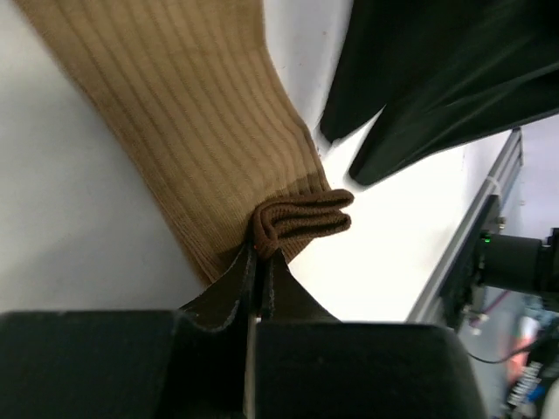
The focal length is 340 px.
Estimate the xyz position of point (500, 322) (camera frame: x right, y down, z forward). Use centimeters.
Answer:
(38.3, 19.2, 58.4)

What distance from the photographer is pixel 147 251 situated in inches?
4.80

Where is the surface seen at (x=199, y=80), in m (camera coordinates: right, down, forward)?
(-0.030, -0.050, 0.129)

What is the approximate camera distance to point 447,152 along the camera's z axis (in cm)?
33.2

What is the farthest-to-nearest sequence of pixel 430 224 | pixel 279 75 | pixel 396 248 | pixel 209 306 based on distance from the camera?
pixel 430 224, pixel 396 248, pixel 279 75, pixel 209 306

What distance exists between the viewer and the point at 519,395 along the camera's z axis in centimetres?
67.3

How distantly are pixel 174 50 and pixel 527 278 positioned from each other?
0.402 metres

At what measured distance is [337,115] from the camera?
0.137 metres

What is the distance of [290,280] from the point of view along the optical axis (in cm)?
10.2

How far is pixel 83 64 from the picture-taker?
0.101 metres

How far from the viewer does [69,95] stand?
100mm

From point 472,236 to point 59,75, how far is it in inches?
16.42

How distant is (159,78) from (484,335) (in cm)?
57.5

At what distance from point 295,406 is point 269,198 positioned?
0.406 feet

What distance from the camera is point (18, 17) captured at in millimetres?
90

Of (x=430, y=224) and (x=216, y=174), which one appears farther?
(x=430, y=224)

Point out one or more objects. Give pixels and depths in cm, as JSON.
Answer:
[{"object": "tan sock", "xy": [201, 131], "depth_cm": 13.0}]

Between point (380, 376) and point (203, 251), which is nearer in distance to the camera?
point (380, 376)
